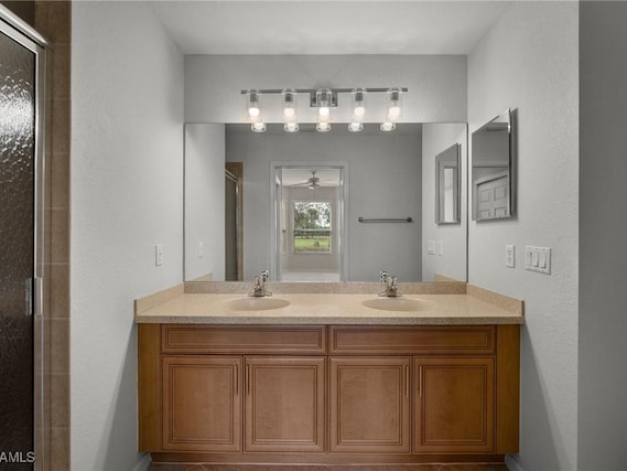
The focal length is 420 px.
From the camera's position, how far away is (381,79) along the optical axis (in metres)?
2.70

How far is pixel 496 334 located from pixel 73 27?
7.28 feet

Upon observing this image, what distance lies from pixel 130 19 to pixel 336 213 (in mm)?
1549

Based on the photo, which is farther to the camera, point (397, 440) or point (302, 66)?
point (302, 66)

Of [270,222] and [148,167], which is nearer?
[148,167]

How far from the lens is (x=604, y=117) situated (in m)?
1.53

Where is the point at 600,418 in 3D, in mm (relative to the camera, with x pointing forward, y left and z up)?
(1555, -1046, -668)

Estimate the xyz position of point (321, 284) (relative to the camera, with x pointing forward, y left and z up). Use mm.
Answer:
(2744, -50, -313)

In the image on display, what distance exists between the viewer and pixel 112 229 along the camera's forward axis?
1763 millimetres

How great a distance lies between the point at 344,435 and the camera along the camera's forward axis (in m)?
2.10

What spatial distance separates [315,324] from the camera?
2.09 m

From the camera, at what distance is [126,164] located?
1877 millimetres

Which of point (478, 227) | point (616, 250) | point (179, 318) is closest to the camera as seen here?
point (616, 250)

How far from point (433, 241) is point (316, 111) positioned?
112 centimetres

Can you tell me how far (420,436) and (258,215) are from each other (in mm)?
1590

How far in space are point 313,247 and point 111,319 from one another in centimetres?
132

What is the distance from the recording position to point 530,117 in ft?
6.21

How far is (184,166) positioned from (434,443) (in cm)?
212

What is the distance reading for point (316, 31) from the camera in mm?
2393

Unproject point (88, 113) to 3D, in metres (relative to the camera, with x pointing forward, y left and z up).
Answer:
(1.62, 0.86, 0.47)

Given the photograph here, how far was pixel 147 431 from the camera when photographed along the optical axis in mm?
2089

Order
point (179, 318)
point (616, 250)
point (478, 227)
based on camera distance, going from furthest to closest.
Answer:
point (478, 227)
point (179, 318)
point (616, 250)

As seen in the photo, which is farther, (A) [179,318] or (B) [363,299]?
(B) [363,299]
